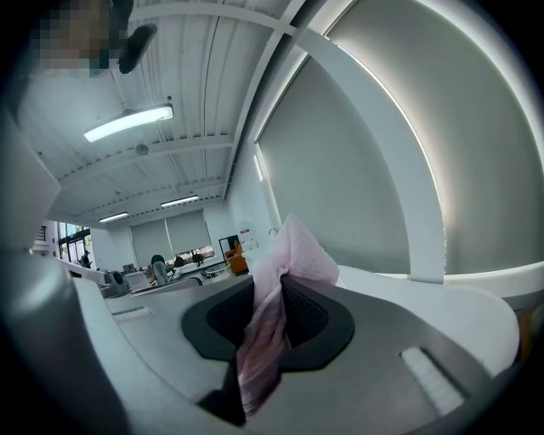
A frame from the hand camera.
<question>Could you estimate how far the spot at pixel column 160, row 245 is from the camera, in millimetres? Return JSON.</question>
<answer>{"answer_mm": 3592}</answer>
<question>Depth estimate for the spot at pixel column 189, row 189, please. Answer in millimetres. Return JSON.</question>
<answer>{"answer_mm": 3308}</answer>
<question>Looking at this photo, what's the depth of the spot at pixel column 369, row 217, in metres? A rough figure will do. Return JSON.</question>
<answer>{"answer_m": 0.80}</answer>
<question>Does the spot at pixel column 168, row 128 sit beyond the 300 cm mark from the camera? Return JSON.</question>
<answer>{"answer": false}</answer>
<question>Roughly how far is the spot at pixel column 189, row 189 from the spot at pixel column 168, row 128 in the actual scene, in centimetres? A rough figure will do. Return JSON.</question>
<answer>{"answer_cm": 217}</answer>
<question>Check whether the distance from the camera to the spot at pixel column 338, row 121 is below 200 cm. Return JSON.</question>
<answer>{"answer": true}</answer>
